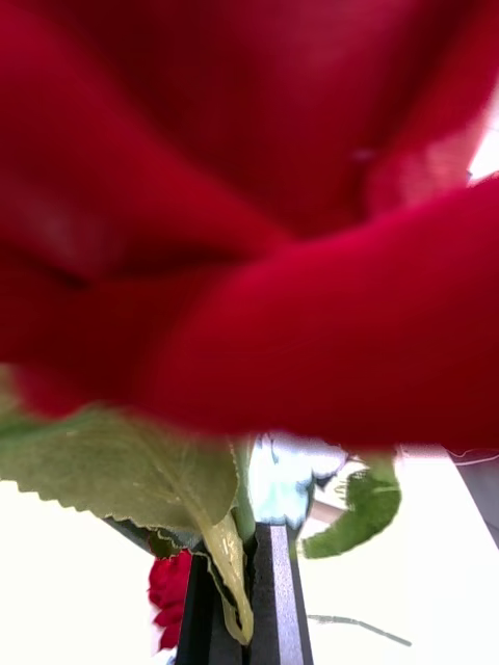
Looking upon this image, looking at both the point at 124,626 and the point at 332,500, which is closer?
the point at 124,626

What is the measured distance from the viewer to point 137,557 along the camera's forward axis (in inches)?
18.98

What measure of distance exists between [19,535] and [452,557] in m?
0.608

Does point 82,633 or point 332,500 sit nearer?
point 82,633

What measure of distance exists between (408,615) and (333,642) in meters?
0.120

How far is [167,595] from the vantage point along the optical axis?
43.7cm

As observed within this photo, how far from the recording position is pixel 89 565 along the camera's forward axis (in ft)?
1.494

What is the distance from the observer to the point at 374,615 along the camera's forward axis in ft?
1.602

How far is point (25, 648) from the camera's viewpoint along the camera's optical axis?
1.197 feet

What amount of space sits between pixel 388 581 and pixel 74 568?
0.400 m

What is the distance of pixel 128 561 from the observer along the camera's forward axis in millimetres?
473

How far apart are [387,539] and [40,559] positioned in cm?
48.1

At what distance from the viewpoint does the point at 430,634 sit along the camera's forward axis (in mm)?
483

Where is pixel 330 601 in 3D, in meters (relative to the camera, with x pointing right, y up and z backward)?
(0.101, -0.328, -0.492)

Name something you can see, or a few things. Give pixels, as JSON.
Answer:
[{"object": "red flower", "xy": [250, 209]}]

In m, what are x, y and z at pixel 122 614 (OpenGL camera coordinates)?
(-0.128, -0.290, -0.414)

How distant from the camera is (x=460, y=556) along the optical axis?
62.4 cm

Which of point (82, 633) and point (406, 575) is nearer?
point (82, 633)
